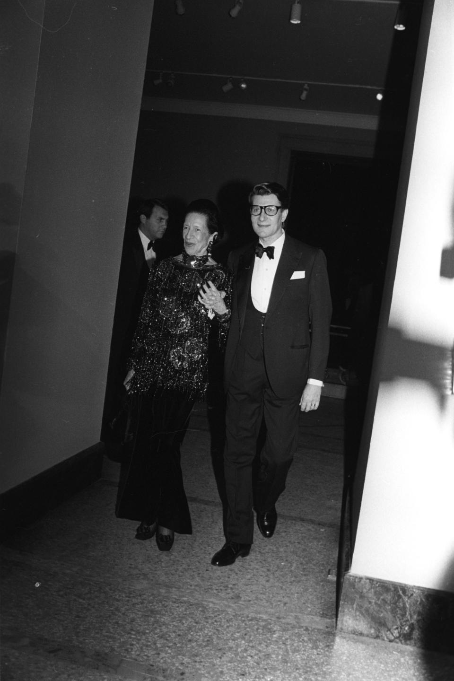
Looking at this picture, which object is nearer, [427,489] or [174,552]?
[427,489]

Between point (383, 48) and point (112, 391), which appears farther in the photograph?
point (383, 48)

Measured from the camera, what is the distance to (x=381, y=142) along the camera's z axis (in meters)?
8.15

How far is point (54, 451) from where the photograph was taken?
11.0 ft

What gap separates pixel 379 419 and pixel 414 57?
17.2ft

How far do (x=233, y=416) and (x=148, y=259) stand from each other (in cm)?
147

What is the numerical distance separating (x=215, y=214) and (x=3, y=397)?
1248 mm

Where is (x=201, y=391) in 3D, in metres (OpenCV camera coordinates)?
(-0.12, 0.24, 2.94)

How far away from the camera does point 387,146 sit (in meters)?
8.17

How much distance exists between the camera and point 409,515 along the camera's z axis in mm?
2391

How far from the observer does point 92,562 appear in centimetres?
281

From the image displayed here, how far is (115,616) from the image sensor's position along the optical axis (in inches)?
93.4

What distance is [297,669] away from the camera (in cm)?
216

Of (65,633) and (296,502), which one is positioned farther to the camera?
(296,502)

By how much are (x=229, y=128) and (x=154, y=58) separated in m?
1.64

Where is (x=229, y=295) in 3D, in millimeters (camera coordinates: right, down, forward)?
(10, -211, 2986)

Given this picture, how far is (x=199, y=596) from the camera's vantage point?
263 cm

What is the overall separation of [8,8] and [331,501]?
316 centimetres

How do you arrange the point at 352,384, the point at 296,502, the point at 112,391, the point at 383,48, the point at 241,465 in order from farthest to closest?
the point at 352,384, the point at 383,48, the point at 112,391, the point at 296,502, the point at 241,465

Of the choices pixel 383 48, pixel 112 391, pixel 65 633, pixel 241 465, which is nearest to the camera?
pixel 65 633

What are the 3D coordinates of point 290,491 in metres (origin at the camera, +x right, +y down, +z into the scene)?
(0.41, 0.98, 4.16)

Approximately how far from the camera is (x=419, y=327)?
236 centimetres

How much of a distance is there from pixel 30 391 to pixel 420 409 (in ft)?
5.81
